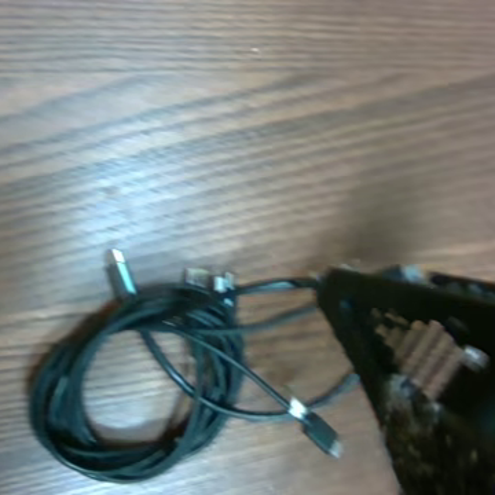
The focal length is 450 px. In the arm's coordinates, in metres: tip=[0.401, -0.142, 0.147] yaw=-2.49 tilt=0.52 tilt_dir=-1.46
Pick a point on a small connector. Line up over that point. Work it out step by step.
Small connector: at (121, 279)
Spot straight below the gripper: (102, 306)
Gap right in the image ≈ 0.010 m
Gap up in the image ≈ 0.014 m
Image right, in the arm's axes = (cos(yaw), sin(yaw)) = (cos(-2.49), sin(-2.49)) = (-0.795, -0.606)
Image up, in the arm's axes = (-sin(yaw), cos(yaw)) = (0.606, -0.795)
Move = gap right * image right + gap up * image up = 0.010 * (-0.795, -0.606) + 0.014 * (0.606, -0.795) = (0.001, -0.017) m
New position = tip + move = (0.401, -0.142) + (0.001, -0.017) = (0.402, -0.159) m
Length of the move = sqrt(0.001^2 + (-0.017)^2) = 0.017 m
Already lined up (within 0.02 m)? 0.017 < 0.02, so yes
